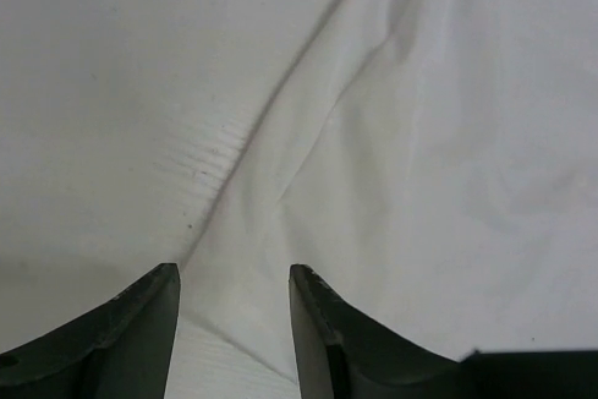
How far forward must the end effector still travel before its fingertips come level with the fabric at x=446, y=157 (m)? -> About 0.098 m along the axis.
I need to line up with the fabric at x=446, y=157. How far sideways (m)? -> That's 0.107 m right.
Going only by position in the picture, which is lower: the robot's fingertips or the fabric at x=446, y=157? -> In the picture, the robot's fingertips appear lower than the fabric at x=446, y=157.
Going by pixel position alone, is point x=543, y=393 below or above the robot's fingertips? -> In the camera image, point x=543, y=393 is below the robot's fingertips.
